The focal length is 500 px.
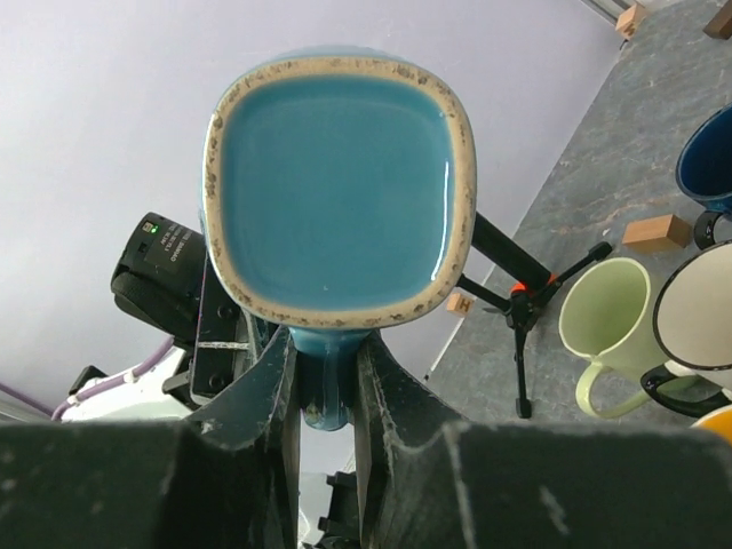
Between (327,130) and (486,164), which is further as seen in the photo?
(486,164)

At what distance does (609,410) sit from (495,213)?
1.483ft

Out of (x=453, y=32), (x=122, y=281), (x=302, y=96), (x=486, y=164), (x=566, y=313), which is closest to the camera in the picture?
(x=302, y=96)

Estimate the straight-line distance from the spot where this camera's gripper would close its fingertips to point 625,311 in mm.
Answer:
370

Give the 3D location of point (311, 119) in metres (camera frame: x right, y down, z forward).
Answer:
(-0.010, -0.029, 0.091)

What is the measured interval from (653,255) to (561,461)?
0.542m

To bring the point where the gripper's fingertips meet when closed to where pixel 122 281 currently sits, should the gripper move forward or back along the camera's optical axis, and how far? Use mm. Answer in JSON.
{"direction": "forward", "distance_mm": 248}

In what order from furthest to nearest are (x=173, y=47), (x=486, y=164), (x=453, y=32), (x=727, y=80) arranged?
(x=486, y=164)
(x=453, y=32)
(x=173, y=47)
(x=727, y=80)

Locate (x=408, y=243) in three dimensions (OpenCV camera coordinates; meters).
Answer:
(0.008, -0.006, 0.095)

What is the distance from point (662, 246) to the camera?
1.597ft

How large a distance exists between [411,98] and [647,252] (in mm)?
498

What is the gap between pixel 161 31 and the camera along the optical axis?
0.669m

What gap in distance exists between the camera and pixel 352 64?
0.293ft

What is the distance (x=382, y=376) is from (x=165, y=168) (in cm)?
70.5

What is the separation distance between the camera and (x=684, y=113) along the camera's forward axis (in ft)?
1.836

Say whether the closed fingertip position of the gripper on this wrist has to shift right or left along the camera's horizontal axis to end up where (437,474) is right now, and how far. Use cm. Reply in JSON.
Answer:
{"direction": "right", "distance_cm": 1.7}

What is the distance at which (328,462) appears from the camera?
88.4 centimetres

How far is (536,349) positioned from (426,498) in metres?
0.588

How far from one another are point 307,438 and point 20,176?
614 millimetres

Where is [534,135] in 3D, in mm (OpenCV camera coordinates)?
(268, -223, 808)

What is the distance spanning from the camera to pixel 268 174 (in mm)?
92

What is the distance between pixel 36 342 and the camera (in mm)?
732

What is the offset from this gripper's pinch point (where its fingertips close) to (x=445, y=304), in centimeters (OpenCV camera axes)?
(14.1, 3.3, 68.2)

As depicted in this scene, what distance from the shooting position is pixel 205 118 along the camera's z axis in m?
0.706

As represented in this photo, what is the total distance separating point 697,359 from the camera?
1.060ft

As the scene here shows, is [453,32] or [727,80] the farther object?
[453,32]

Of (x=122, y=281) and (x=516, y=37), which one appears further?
(x=516, y=37)
